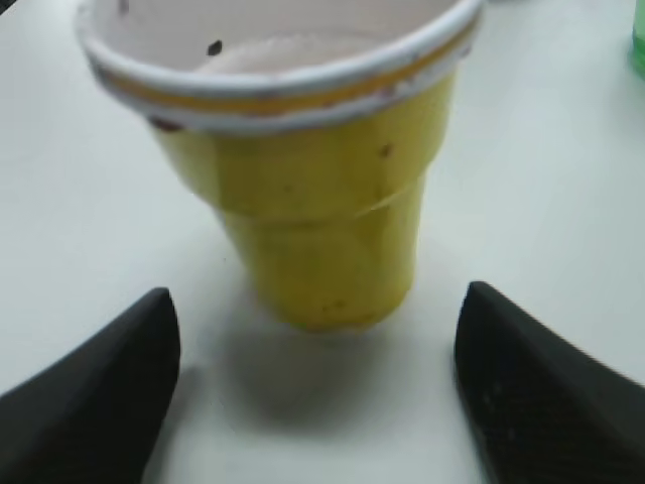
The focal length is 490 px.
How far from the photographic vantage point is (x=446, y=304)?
0.450 feet

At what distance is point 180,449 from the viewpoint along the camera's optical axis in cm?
11.9

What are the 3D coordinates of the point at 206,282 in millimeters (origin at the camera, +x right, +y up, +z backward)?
(-37, -18, -154)

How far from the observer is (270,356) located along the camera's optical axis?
133 mm

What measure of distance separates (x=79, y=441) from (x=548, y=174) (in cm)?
15.1

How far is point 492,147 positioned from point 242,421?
0.12m

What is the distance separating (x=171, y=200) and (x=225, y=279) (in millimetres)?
47

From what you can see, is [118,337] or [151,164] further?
[151,164]

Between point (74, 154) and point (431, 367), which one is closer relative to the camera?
point (431, 367)

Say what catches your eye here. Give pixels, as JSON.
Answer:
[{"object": "cup", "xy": [303, 171]}]

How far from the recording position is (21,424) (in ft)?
0.22

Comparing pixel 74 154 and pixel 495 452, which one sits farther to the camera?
pixel 74 154

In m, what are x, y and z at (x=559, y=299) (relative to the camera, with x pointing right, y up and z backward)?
(0.063, -0.020, -0.133)

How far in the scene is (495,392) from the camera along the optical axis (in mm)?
100

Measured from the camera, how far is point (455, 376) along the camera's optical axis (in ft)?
0.40

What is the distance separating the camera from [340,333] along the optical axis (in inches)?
5.32

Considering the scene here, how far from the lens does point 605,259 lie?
0.455 ft

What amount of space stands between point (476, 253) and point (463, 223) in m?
0.01
